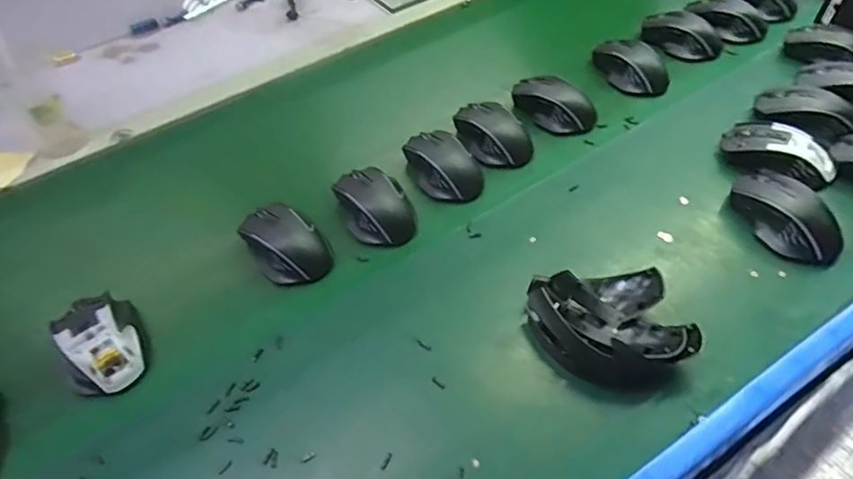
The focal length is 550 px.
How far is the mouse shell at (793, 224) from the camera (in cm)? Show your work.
Edges: (739, 175), (834, 262)
Actual size ≈ 13.5 cm
Size in pixels = √((834 - 739)² + (262 - 175)²) = 129 px
Depth = focal length · actual size / size in pixels = 550 · 13.5 / 129 = 57.6 cm
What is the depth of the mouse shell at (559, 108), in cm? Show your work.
Edges: (519, 81), (589, 131)
Actual size ≈ 11.4 cm
Size in pixels = √((589 - 519)² + (131 - 81)²) = 86 px
Depth = focal length · actual size / size in pixels = 550 · 11.4 / 86 = 72.9 cm
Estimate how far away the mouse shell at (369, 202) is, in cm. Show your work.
Edges: (358, 169), (397, 246)
Actual size ≈ 10.0 cm
Size in pixels = √((397 - 358)² + (246 - 169)²) = 86 px
Depth = focal length · actual size / size in pixels = 550 · 10.0 / 86 = 64.0 cm
